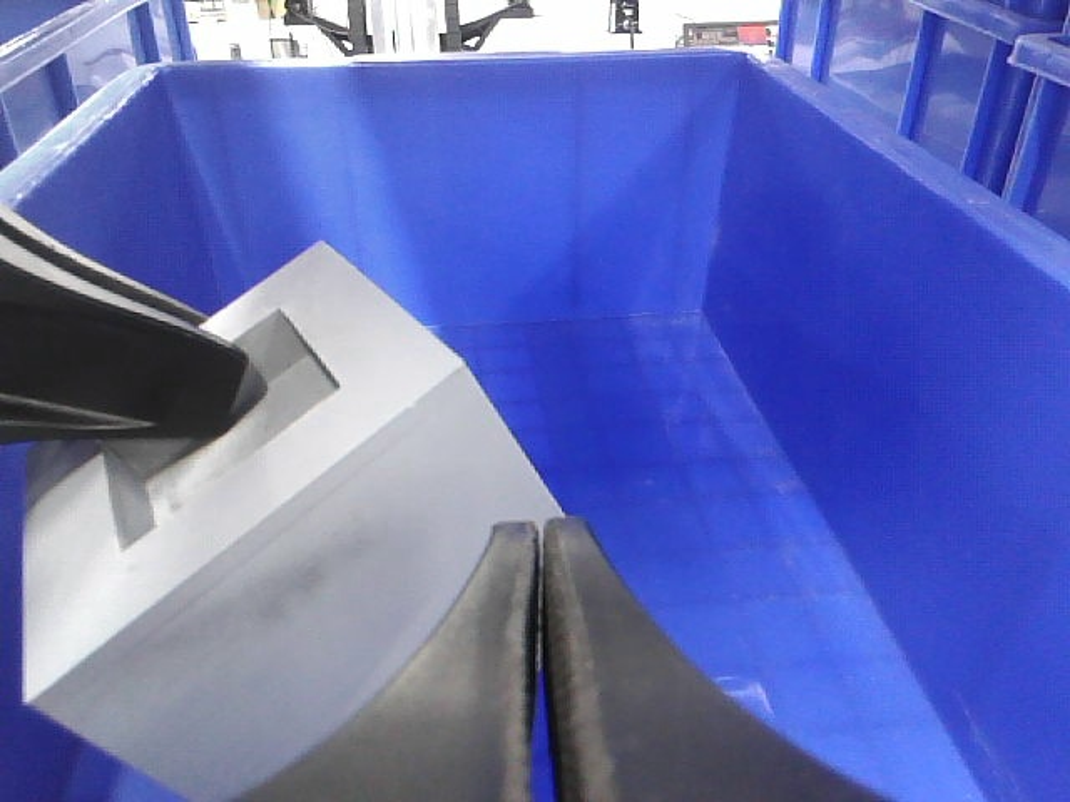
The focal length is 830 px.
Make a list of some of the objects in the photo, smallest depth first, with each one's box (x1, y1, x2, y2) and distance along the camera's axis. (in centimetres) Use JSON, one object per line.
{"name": "blue plastic bin", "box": [0, 52, 1070, 802], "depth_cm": 41.3}
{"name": "blue plastic bin", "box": [1005, 17, 1070, 237], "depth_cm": 49.3}
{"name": "blue plastic bin", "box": [781, 0, 1067, 194], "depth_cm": 61.8}

